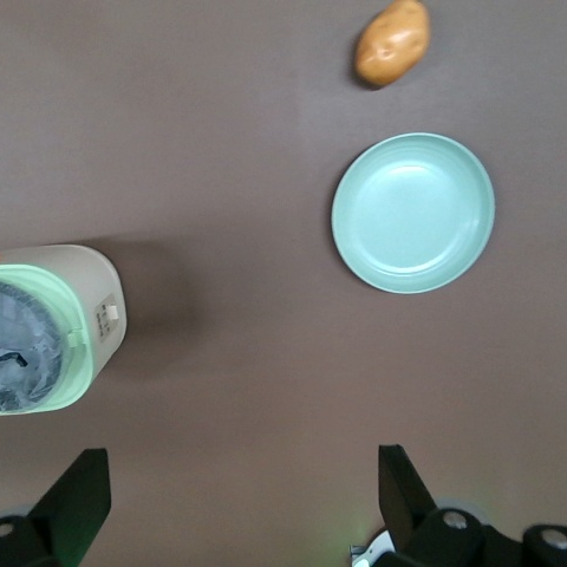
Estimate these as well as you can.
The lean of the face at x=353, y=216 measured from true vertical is 73 deg.
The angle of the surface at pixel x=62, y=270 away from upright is 4 deg.
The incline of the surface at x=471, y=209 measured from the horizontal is 17 deg.
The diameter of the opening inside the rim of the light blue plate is 18.7 centimetres.
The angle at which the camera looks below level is 75 deg.
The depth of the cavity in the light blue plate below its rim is 1.4 centimetres.
